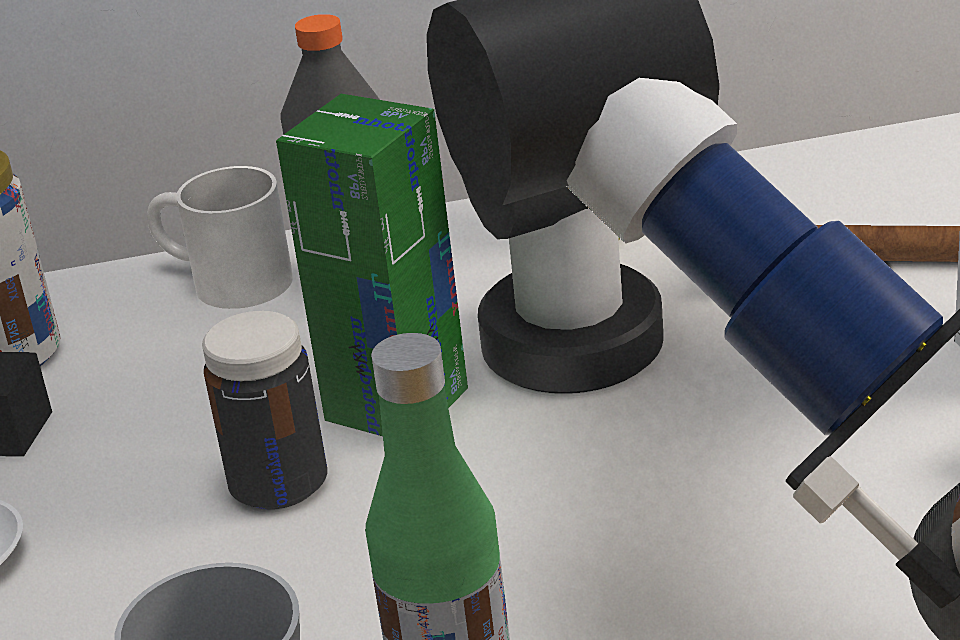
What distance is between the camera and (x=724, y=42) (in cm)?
159.3

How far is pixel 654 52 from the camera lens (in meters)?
0.757

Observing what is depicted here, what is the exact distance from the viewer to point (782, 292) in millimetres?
730

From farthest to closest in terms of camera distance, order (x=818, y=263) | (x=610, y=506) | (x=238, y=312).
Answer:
(x=238, y=312)
(x=610, y=506)
(x=818, y=263)

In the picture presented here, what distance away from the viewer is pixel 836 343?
72.3 centimetres

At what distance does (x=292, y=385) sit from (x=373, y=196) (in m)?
0.118

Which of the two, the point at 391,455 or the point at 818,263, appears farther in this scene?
the point at 391,455

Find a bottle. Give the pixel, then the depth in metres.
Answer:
[429, 510], 0.782 metres

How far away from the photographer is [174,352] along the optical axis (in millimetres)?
1226

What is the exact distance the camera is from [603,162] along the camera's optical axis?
2.481ft

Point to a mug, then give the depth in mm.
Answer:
[231, 240], 1239 mm

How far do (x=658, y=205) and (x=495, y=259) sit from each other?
0.540m

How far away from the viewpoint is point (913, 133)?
1399 mm

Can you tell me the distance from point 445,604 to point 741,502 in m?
0.280

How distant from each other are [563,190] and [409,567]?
34.6cm

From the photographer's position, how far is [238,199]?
129.9 centimetres

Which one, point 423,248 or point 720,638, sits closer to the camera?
point 720,638

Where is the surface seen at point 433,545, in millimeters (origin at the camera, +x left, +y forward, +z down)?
(21, 785, 100)

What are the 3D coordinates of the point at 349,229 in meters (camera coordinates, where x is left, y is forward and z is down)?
(0.076, 1.037, -0.053)
